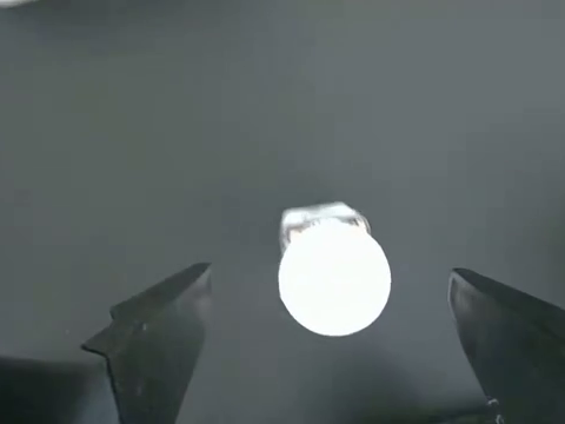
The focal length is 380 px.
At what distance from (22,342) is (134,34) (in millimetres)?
224

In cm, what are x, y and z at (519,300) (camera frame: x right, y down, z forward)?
(5.2, 2.0, 8.1)

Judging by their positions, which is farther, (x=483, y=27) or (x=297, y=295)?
(x=483, y=27)

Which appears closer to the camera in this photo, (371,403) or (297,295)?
(297,295)

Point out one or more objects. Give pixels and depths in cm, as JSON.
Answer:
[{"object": "white cap", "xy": [334, 280], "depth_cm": 15.0}]

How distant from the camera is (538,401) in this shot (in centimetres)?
7.1

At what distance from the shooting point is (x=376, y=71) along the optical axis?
24.7 cm

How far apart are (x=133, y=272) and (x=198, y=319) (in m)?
0.189

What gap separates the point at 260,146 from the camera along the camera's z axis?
0.833 feet

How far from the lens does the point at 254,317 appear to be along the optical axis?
0.264m

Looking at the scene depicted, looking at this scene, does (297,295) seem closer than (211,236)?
Yes

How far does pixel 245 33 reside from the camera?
0.811ft

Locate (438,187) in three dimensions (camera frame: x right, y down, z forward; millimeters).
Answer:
(106, -16, 253)

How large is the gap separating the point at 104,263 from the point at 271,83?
16.6cm

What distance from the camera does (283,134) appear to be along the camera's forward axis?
25.3 centimetres

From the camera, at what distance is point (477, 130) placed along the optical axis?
248 millimetres

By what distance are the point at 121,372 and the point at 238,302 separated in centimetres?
20.6

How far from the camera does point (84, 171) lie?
0.259 m
